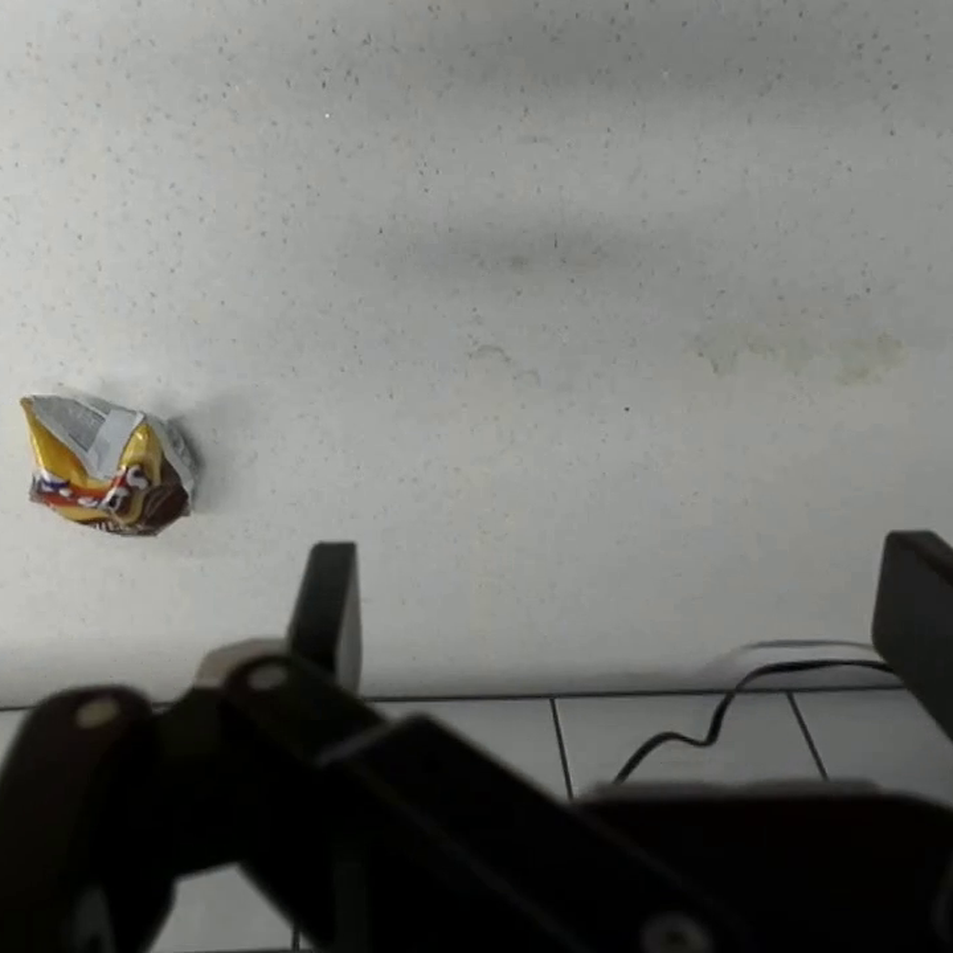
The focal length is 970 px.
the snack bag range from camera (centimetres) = 53.5
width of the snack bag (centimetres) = 9.9
